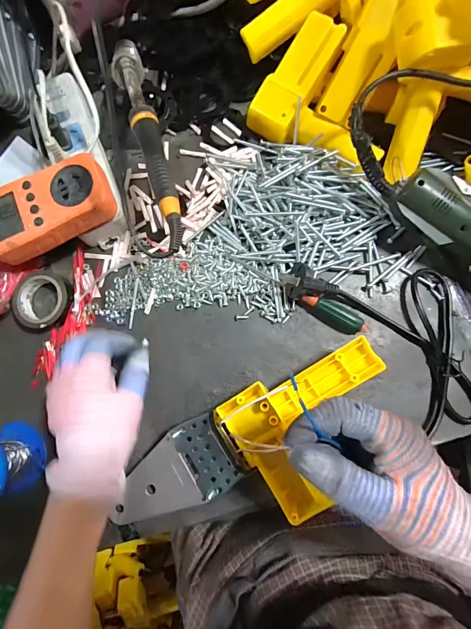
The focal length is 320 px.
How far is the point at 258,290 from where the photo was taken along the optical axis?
33.5cm

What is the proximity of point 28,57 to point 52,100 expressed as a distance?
0.071 metres

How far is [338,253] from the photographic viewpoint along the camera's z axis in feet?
1.087

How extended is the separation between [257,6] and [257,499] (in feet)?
1.622

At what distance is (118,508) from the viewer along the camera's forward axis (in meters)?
0.298

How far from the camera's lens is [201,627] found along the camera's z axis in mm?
365

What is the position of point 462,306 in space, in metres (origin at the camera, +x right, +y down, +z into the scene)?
(0.218, -0.008, 0.328)

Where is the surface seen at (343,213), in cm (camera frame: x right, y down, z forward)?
(10.5, -10.1, 32.6)

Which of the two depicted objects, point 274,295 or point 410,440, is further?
point 274,295

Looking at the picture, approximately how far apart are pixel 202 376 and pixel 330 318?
0.140m

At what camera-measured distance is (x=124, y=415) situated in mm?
248

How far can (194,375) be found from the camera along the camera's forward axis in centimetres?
32.8

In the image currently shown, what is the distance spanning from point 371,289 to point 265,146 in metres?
0.192

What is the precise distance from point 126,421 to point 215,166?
274mm

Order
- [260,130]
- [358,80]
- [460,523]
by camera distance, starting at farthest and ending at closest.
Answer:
[260,130]
[358,80]
[460,523]

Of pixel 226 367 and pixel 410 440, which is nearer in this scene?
pixel 410 440

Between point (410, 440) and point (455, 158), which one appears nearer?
point (410, 440)

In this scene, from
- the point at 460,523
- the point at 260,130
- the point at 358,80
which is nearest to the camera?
the point at 460,523

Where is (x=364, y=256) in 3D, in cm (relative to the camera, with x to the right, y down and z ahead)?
(13.2, -6.0, 34.2)

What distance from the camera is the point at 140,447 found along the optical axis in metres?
0.319

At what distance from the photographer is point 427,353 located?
321mm

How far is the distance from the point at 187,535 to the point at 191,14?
0.655m

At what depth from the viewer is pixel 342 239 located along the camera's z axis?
33.6cm
